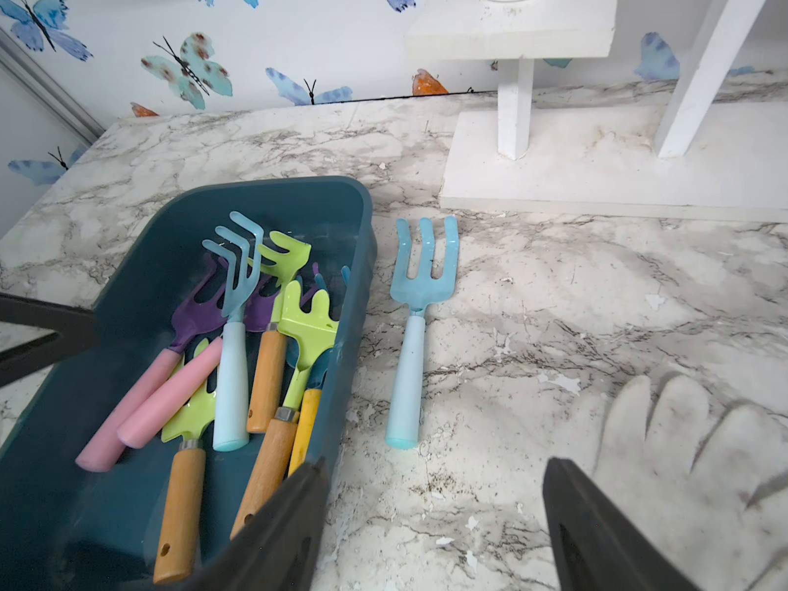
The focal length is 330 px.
[request] If a crop box centered on the yellow handle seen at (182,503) were slid until it was centered on the white glove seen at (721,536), would it slide left or right? Format: JSON
[reply] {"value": "right"}
[request] If you push the yellow handle sideways from its right side, as seen from the camera, does it move away from the gripper or toward the gripper? Format: JSON
[reply] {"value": "away from the gripper"}
[request] Which direction, left or right, do you sweep the white glove to get it farther from the gripper, as the camera sees it? Format: JSON
[reply] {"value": "right"}
